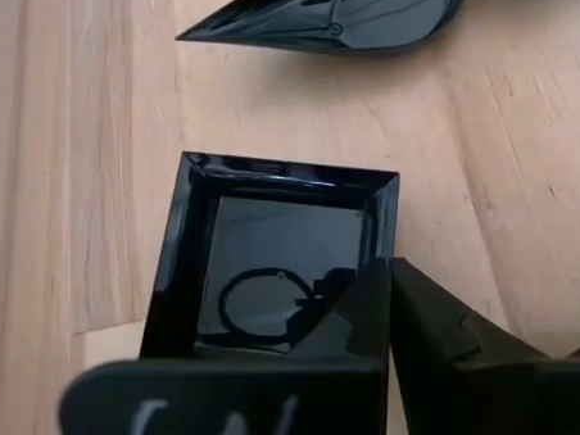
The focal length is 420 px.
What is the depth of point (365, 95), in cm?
14.7
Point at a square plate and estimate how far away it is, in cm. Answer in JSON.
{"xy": [261, 262], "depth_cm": 12.9}
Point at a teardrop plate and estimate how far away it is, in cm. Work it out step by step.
Location: (349, 10)
Edges: (216, 12), (456, 12)
Size in the image = 456 − 216 = 240 px
Physical size ≈ 8.2 cm
Depth = focal length × physical size ÷ size in the image = 420 × 8.2 ÷ 240 = 14.3 cm
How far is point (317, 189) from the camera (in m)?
0.127
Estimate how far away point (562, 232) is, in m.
0.125
